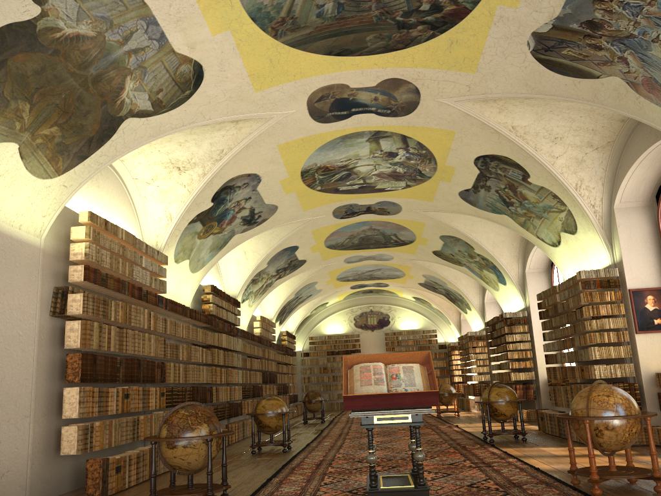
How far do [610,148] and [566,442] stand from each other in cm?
678

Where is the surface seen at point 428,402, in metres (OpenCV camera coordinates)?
(1.29, 1.88, 7.51)

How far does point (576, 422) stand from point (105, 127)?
28.0 ft

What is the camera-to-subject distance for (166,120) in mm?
10548

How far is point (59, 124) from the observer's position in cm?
869

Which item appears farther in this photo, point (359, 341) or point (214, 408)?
point (359, 341)

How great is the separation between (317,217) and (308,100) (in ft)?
26.7

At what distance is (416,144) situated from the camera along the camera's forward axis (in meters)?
14.5

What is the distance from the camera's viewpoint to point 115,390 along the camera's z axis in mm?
10579

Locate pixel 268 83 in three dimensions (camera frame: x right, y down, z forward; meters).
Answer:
(-1.18, -3.37, 10.97)

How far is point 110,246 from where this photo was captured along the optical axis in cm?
1081

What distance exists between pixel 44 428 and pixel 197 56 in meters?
6.59

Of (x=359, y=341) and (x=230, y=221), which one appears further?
(x=359, y=341)

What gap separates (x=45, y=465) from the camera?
9.31 m

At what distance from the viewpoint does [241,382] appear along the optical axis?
2073 centimetres

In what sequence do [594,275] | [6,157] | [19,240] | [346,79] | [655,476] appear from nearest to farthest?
[655,476], [6,157], [19,240], [346,79], [594,275]

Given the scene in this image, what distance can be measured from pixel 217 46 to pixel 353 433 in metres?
13.3

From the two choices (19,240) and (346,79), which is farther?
(346,79)

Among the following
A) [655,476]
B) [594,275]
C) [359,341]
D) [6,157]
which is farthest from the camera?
[359,341]

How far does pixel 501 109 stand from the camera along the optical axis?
12.1 m

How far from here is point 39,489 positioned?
9.11 metres

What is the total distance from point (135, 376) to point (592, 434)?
832 centimetres

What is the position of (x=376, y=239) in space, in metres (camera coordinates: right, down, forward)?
(1.92, -0.85, 24.11)
